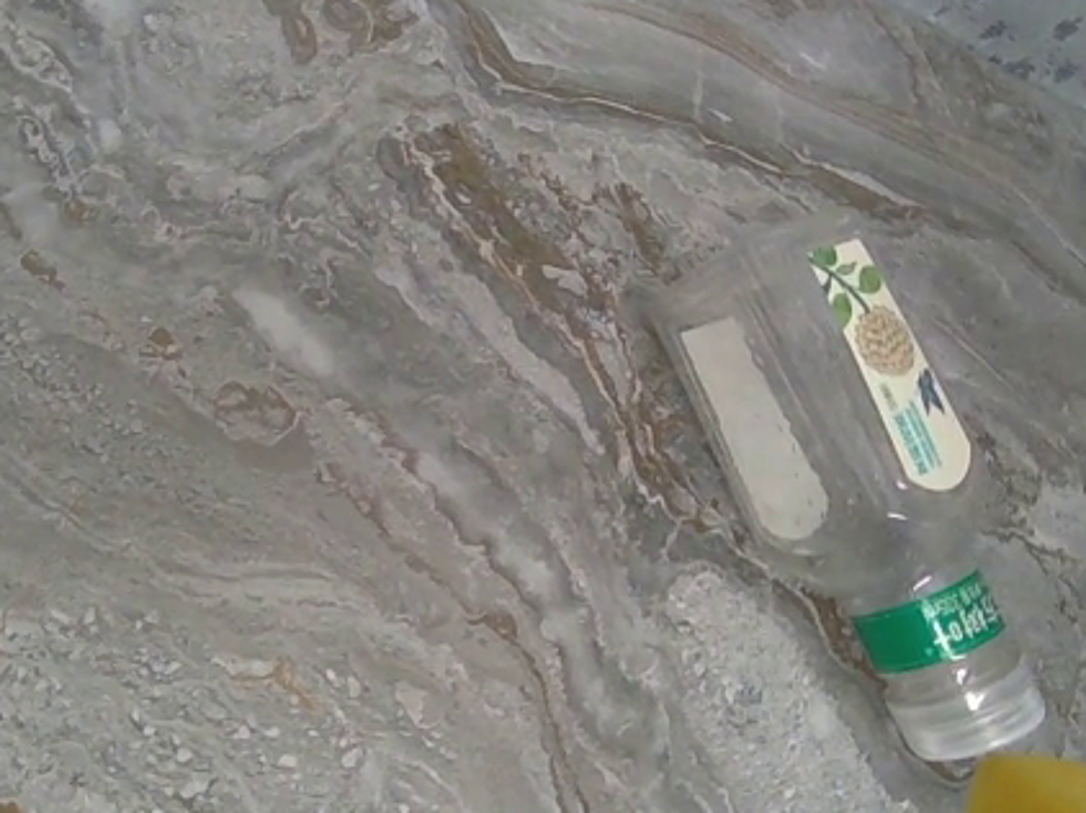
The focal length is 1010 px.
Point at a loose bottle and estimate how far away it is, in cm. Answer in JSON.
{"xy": [853, 484], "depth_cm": 27.8}
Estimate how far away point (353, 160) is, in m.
0.303
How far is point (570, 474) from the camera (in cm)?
29.9
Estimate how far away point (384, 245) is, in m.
0.298
